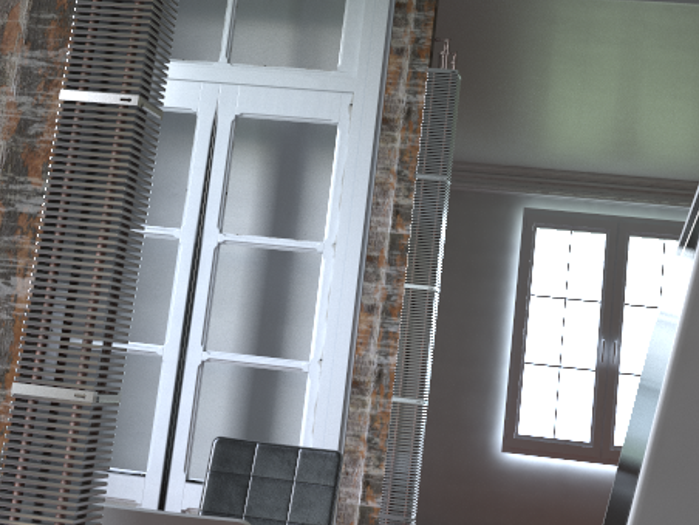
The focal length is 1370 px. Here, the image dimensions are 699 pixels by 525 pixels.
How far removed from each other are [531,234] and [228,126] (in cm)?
648

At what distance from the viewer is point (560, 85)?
8208mm

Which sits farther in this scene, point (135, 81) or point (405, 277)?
point (405, 277)

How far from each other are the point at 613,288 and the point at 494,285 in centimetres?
99

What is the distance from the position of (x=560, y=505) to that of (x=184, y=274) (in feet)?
22.2

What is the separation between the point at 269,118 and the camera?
5.15m

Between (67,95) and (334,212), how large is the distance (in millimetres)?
3184

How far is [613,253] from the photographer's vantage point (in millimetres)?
11192

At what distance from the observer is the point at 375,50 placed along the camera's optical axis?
5071 mm

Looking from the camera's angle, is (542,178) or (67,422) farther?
(542,178)

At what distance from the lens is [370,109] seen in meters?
5.05

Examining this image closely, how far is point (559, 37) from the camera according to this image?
7.09 metres

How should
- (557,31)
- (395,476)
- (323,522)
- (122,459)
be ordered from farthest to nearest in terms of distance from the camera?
(557,31) → (122,459) → (395,476) → (323,522)

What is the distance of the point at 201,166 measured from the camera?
517 cm

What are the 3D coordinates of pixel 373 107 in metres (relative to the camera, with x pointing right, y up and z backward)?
(0.09, 0.57, -5.05)

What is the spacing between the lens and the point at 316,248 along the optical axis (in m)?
5.05

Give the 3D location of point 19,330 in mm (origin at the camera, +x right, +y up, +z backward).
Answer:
(-444, -89, -1890)

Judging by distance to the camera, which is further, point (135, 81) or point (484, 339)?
point (484, 339)

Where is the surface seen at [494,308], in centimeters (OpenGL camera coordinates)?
(120, -38, -1146)

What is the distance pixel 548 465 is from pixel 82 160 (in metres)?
9.76

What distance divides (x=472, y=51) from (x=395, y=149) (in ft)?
9.02

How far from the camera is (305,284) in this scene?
17.8 ft

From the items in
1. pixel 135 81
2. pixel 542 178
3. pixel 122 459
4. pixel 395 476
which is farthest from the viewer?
pixel 542 178
